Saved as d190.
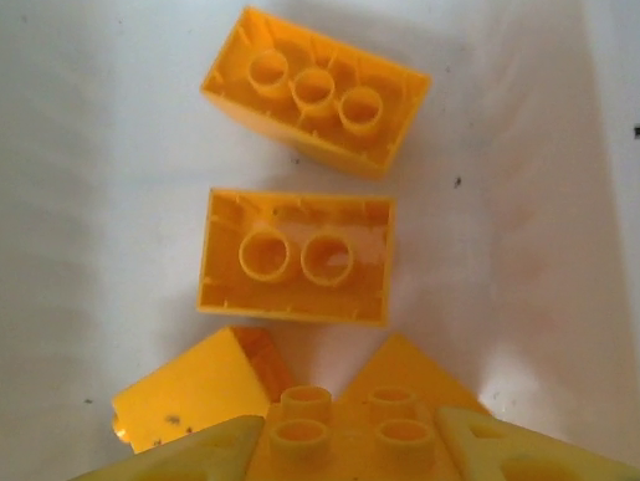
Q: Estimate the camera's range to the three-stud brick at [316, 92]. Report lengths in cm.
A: 15 cm
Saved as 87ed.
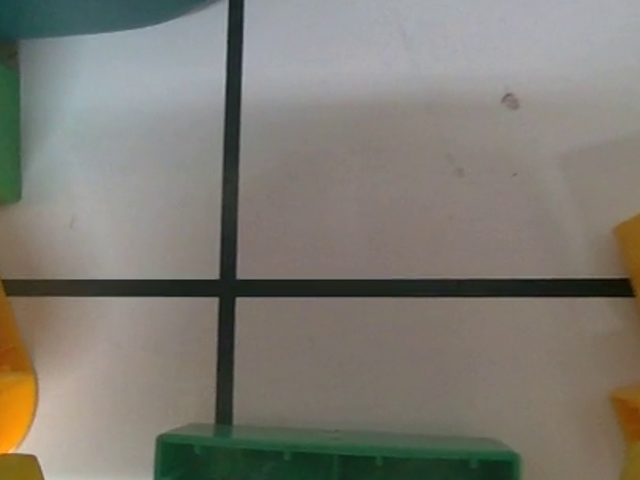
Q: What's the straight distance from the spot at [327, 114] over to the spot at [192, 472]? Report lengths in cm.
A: 8 cm
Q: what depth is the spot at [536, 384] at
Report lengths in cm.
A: 13 cm
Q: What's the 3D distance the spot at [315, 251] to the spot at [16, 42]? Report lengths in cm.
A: 9 cm
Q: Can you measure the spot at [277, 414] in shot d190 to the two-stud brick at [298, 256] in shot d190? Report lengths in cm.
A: 5 cm
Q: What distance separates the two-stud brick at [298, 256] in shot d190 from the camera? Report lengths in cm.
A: 13 cm
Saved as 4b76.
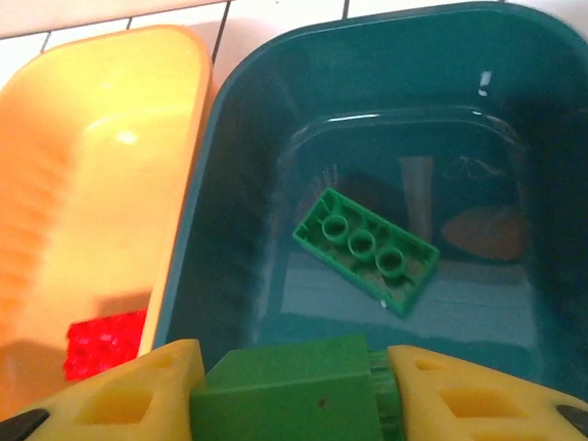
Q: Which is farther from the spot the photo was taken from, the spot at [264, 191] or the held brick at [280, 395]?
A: The spot at [264, 191]
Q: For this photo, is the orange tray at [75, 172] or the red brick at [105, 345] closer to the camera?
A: The red brick
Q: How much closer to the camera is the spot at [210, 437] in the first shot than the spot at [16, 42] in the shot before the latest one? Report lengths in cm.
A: 7 cm
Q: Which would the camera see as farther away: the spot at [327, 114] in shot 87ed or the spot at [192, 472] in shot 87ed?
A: The spot at [327, 114] in shot 87ed
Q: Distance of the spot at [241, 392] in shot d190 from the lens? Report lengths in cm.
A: 12 cm
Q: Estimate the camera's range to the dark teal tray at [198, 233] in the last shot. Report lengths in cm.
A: 18 cm
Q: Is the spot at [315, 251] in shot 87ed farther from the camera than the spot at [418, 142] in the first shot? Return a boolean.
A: False
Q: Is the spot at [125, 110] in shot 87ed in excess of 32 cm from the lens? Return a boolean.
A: False
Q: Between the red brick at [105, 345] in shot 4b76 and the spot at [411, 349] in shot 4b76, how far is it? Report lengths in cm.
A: 18 cm
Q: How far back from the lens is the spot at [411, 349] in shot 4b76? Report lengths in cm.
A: 8 cm
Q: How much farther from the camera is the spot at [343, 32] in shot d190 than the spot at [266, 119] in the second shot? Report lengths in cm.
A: 3 cm
